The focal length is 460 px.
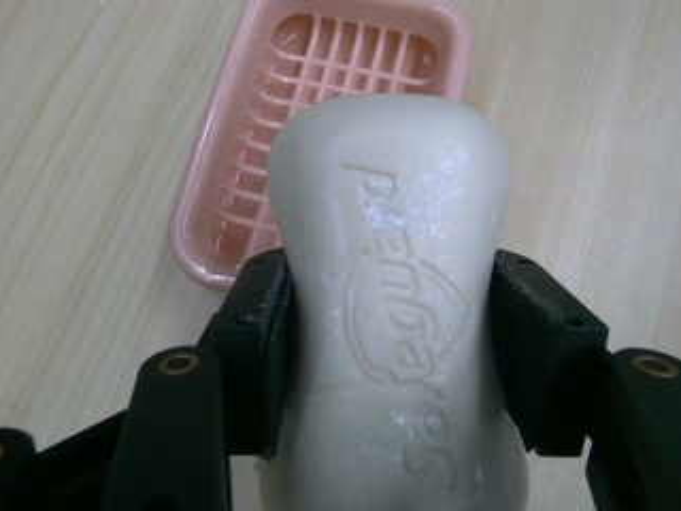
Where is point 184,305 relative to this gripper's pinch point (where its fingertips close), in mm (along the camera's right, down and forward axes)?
(-71, 12, 64)

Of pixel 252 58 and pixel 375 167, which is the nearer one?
pixel 375 167

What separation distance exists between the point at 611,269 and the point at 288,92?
5.63 inches

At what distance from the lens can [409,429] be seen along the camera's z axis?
0.222ft

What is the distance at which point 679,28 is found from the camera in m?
0.19

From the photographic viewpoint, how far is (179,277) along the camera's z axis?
0.18 metres

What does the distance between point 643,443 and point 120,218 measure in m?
0.19

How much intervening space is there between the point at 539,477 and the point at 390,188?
13.8 cm

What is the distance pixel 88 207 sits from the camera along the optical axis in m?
0.19

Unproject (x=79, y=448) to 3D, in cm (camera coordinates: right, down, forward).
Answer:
(-3.5, 2.6, 6.3)

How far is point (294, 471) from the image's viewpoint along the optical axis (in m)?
0.07

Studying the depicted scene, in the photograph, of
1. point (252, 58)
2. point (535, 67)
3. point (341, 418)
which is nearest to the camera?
point (341, 418)

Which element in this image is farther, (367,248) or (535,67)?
(535,67)

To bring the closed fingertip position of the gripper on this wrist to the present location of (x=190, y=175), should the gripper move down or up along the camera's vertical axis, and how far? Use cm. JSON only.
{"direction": "up", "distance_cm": 3.4}

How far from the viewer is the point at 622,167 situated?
0.18 metres

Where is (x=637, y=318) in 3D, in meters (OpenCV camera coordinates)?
(0.111, 0.024, 0.170)

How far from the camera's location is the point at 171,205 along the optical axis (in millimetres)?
187

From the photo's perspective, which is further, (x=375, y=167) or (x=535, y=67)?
(x=535, y=67)

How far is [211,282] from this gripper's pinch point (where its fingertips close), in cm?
6.3

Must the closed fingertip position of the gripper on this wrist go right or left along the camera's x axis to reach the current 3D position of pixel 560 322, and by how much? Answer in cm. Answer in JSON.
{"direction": "right", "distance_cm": 2.1}

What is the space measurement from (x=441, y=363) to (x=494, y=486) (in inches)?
0.81

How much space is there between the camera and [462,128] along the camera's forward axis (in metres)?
0.08

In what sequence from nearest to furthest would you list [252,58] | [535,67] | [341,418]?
[341,418], [252,58], [535,67]

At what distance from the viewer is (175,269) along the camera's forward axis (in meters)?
0.18

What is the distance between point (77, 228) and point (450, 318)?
6.65 inches

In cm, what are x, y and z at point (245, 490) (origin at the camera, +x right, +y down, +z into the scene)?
(-3.3, 8.2, 16.1)

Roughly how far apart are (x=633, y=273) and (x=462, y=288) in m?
0.14
